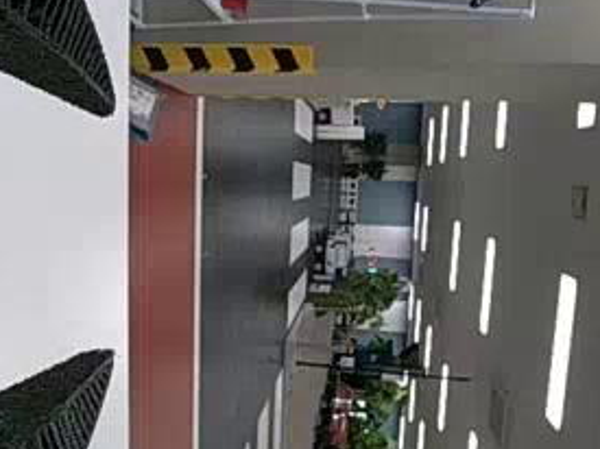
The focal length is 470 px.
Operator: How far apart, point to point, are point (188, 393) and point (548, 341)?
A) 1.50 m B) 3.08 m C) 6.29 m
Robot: B) 3.08 m
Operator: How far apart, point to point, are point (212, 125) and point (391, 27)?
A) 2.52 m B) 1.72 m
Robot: B) 1.72 m
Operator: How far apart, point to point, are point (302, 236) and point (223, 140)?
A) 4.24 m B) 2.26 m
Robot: A) 4.24 m
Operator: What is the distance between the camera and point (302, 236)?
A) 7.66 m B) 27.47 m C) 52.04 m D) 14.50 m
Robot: A) 7.66 m
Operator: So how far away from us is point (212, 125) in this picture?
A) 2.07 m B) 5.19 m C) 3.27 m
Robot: C) 3.27 m
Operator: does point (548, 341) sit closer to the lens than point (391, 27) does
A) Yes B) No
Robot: B) No
